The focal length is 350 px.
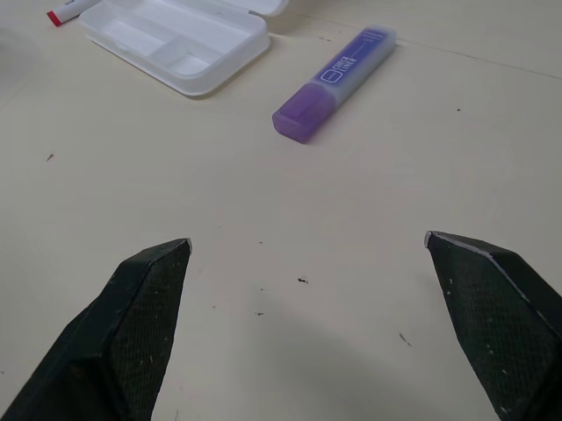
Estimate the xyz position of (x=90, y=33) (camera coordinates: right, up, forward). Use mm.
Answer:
(-177, 169, 315)

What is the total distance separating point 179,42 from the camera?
0.965 ft

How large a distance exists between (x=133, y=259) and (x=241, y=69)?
22.2 centimetres

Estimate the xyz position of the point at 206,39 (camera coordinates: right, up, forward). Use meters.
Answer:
(-0.062, 0.148, 0.288)

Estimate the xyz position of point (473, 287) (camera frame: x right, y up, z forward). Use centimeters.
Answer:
(4.5, -1.7, 7.9)

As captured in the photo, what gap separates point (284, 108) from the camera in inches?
8.34

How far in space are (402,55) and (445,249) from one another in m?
0.20

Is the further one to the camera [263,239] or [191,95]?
[191,95]

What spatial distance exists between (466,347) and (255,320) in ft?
0.26

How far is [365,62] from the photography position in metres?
0.23

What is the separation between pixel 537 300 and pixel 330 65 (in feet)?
0.67

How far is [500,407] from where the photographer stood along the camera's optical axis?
69 millimetres

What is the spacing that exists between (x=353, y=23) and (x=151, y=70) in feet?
0.55

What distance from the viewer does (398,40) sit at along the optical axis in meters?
0.25

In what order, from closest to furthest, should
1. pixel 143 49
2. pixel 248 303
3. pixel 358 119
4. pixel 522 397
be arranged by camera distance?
pixel 522 397, pixel 248 303, pixel 358 119, pixel 143 49

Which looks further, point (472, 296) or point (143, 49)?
point (143, 49)

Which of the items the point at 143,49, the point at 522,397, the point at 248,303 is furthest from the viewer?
the point at 143,49

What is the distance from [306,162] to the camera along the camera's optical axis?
0.20 meters

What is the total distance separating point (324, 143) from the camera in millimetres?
208

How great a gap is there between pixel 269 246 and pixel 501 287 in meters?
0.11

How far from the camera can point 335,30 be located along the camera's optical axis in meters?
0.27

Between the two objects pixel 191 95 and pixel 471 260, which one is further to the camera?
pixel 191 95

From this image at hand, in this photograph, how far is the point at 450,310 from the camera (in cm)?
8.9
